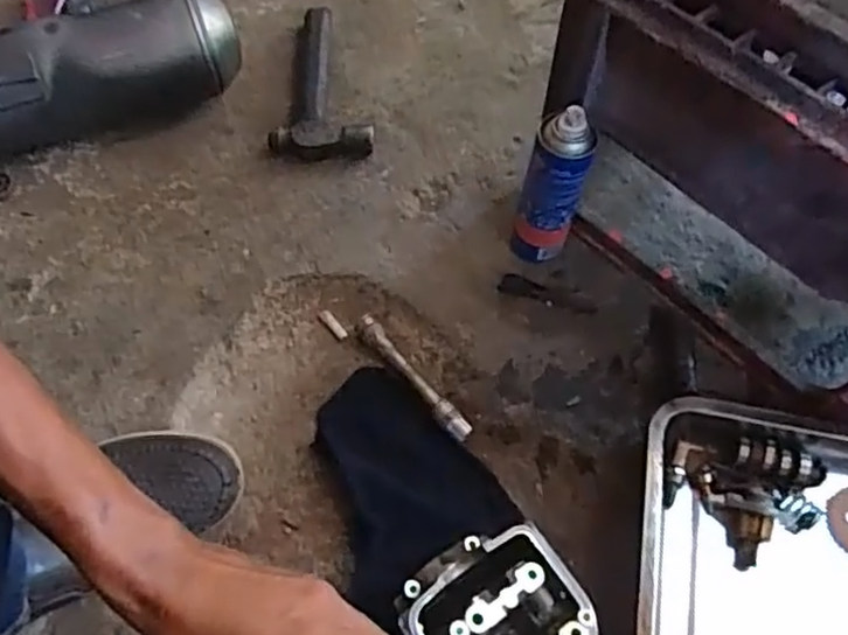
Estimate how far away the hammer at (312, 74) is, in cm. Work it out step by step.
Opposite edges: (321, 6), (320, 160)
Actual span across the view ≈ 16.9 cm
Apparent span = sqrt((321 - 320)^2 + (160 - 6)^2) = 154 px
Focal length ≈ 730 px
Distance = focal length * actual span / apparent span = 730 * 16.9 / 154 = 80.1 cm
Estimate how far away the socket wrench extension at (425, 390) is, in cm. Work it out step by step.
Opposite edges: (360, 320), (467, 436)
Actual span across the view ≈ 14.6 cm
Apparent span = sqrt((467 - 360)^2 + (436 - 320)^2) = 158 px
Distance = focal length * actual span / apparent span = 730 * 14.6 / 158 = 67.5 cm
